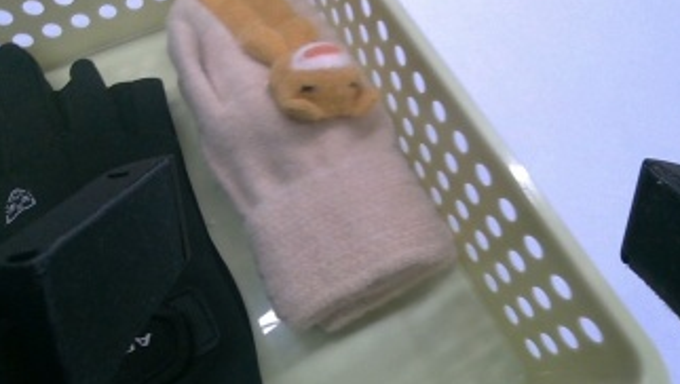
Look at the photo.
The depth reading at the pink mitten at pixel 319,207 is nineteen centimetres.
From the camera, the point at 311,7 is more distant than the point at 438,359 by six centimetres.
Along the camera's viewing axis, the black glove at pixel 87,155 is twenty-one centimetres out.
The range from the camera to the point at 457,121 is sixteen centimetres.
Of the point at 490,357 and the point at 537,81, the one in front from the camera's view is the point at 490,357.
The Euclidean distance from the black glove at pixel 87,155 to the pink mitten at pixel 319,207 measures eleven centimetres.
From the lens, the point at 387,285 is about eighteen centimetres away.
